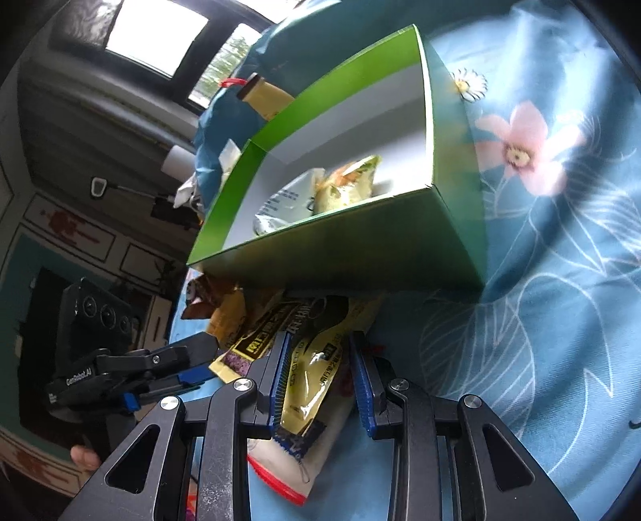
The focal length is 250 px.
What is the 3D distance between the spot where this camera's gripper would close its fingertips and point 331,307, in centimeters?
2.4

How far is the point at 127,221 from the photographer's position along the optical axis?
1.82m

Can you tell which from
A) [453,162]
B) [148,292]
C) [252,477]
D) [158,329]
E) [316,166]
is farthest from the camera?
[148,292]

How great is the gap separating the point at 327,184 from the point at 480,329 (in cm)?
14.6

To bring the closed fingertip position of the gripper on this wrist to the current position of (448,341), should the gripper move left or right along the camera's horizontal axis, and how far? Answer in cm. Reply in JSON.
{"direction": "right", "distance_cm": 5.8}

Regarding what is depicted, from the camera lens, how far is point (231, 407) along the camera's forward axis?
0.07 metres

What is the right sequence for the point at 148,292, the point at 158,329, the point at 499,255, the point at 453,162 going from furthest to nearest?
the point at 148,292, the point at 158,329, the point at 499,255, the point at 453,162

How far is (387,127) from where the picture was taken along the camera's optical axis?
0.20 m

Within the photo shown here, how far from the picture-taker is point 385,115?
8.35 inches

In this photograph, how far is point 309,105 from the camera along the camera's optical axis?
23.1cm

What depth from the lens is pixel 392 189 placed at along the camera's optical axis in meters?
0.17

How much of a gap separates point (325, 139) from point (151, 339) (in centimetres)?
221.9

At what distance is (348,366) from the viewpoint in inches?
4.67

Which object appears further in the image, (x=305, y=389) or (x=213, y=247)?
(x=213, y=247)

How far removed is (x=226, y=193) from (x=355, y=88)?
0.648ft

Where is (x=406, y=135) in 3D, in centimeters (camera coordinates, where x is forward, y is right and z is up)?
(17.8, 7.5, 11.8)

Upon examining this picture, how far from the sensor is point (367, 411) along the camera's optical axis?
0.07 metres

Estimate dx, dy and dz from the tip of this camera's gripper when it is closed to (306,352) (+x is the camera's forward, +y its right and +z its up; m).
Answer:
(-0.005, -0.007, -0.003)

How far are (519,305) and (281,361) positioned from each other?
10.5 centimetres

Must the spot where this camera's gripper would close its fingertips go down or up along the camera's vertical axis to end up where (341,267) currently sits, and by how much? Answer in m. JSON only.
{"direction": "up", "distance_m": 0.040}

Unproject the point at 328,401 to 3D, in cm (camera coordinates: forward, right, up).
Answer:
(11.4, 0.5, -6.5)

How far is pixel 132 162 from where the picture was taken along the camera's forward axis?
44.91 inches

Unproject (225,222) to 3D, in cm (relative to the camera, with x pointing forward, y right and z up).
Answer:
(28.6, -11.4, 6.4)

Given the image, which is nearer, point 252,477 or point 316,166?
point 252,477

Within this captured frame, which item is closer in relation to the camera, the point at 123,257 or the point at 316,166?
the point at 316,166

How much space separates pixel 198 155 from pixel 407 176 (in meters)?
0.80

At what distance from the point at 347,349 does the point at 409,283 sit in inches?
1.79
